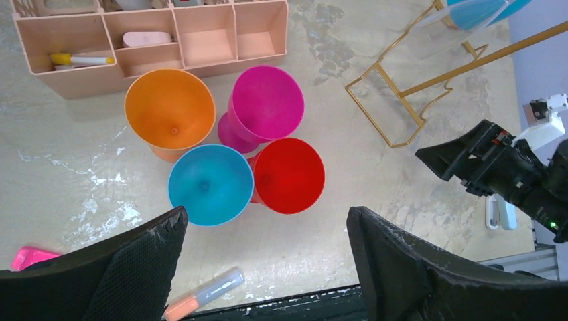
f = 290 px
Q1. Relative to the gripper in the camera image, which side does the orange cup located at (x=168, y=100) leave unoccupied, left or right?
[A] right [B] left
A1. A

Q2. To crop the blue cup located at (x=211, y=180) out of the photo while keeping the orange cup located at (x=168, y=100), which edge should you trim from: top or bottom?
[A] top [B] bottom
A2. B

